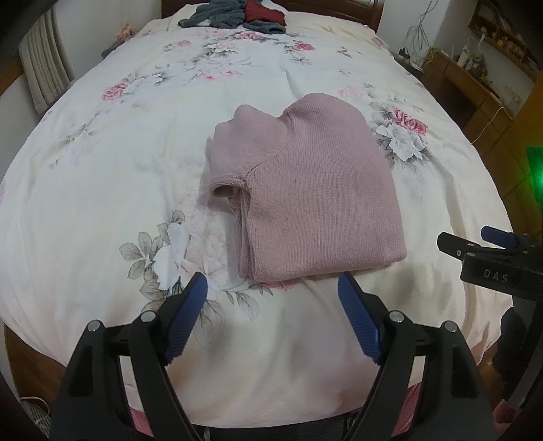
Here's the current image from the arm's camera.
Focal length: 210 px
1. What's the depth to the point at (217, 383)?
Approximately 167 millimeters.
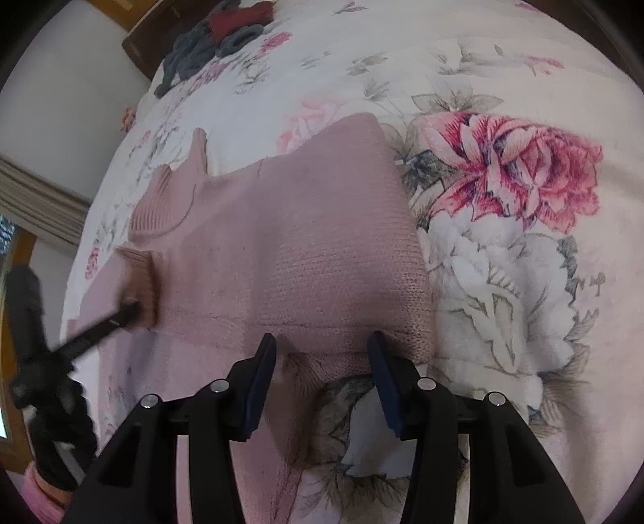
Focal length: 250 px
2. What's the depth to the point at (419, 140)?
Approximately 129 millimeters.
